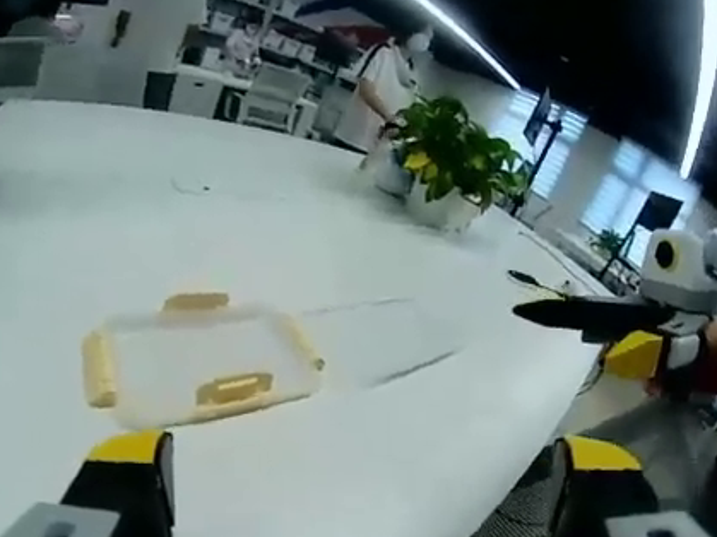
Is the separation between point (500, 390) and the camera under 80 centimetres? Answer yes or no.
yes

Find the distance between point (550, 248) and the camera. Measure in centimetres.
165.9 centimetres

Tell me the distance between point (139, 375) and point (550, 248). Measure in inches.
72.4 inches

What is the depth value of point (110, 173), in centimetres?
46.4 centimetres

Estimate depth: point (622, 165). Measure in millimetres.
4453 millimetres

